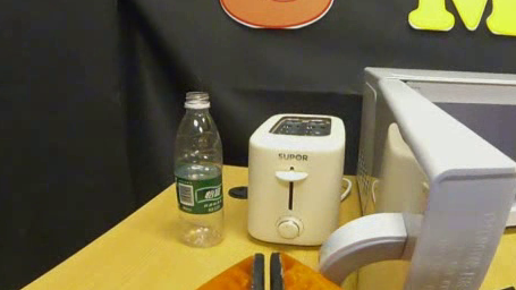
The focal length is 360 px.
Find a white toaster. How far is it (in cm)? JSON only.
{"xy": [297, 142], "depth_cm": 42.2}
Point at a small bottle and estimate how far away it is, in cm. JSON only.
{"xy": [196, 139], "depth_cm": 42.1}
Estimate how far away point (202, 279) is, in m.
0.348
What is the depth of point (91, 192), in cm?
73.2
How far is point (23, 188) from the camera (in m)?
0.580
